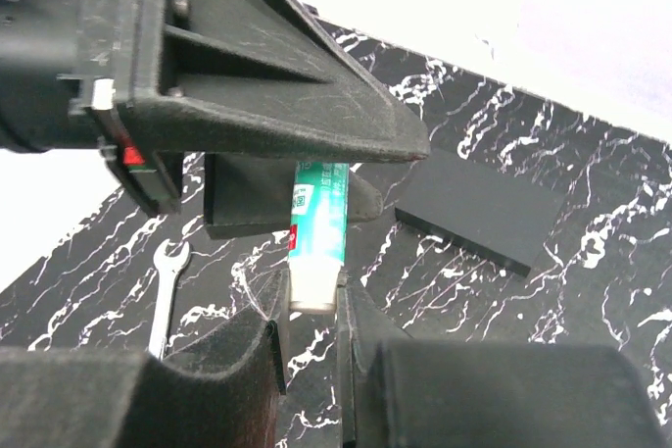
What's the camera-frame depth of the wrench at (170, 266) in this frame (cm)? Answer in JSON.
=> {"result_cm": 52.1}
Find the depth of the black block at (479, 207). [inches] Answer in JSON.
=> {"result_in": 18.4}
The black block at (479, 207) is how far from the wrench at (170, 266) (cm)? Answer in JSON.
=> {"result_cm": 37.2}
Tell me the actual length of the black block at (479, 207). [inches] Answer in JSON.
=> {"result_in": 6.1}
